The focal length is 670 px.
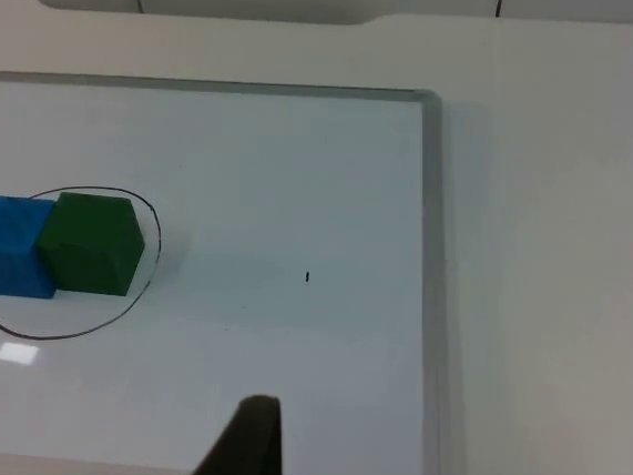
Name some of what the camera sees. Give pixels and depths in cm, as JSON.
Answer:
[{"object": "green cube", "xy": [91, 245], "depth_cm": 43.8}]

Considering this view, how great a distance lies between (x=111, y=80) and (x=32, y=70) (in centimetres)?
8.7

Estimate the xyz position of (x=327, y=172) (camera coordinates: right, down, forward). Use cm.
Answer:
(0.9, -5.3, 55.7)

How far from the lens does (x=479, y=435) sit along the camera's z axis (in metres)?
0.402

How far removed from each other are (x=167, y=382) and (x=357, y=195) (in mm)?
210

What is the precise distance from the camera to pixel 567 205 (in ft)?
1.742

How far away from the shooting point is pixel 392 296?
470 millimetres

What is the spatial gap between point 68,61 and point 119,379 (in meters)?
0.384

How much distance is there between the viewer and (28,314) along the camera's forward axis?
1.524 ft

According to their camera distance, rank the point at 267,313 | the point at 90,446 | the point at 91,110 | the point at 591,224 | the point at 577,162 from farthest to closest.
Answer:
the point at 91,110, the point at 577,162, the point at 591,224, the point at 267,313, the point at 90,446

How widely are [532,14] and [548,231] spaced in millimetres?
316

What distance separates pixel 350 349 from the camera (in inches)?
17.36

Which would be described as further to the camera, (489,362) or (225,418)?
(489,362)

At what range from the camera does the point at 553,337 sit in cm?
44.9

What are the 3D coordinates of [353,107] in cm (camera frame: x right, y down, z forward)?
(3.3, -11.7, 61.4)

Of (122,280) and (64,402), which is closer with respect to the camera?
(64,402)

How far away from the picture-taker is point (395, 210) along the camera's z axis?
527mm

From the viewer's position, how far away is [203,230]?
1.690 ft
